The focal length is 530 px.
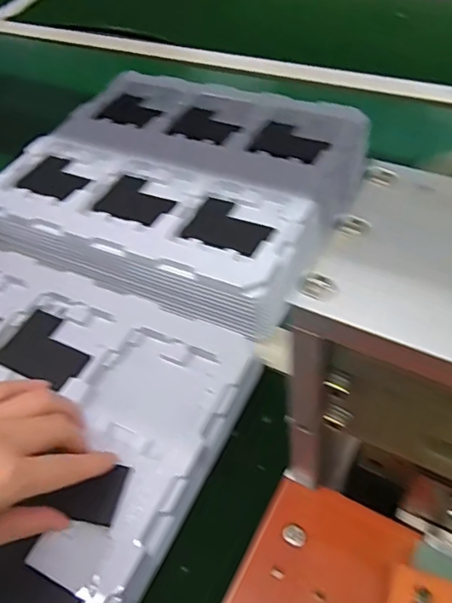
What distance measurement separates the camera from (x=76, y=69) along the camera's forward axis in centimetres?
105.0

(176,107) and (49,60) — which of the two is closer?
(176,107)

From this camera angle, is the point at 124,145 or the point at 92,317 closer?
the point at 92,317

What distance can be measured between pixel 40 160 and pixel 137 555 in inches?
15.76

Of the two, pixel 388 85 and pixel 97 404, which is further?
pixel 388 85

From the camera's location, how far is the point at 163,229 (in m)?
0.459

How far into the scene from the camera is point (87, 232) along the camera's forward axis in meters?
0.464

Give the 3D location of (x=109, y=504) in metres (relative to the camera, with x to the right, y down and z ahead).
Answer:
(-0.073, 0.128, 0.342)

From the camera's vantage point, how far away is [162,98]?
606 mm

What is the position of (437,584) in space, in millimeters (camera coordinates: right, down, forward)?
(85, 114, 218)

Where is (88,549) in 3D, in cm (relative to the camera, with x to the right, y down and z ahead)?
(-8.4, 15.2, 33.4)

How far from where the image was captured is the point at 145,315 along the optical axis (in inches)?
17.22

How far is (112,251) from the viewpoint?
1.484 feet

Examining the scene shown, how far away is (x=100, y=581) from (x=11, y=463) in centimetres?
9.4

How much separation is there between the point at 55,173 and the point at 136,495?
1.181 ft

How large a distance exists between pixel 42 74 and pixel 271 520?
1029 millimetres

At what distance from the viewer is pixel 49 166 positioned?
0.556 metres

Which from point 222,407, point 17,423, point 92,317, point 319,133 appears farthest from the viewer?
point 319,133

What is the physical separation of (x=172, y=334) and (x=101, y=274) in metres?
0.088

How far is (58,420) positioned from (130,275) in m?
0.157

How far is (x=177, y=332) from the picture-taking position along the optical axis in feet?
1.404

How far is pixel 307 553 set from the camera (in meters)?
0.245

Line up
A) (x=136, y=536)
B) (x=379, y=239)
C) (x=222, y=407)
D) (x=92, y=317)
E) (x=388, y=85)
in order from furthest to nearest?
(x=388, y=85), (x=92, y=317), (x=222, y=407), (x=136, y=536), (x=379, y=239)
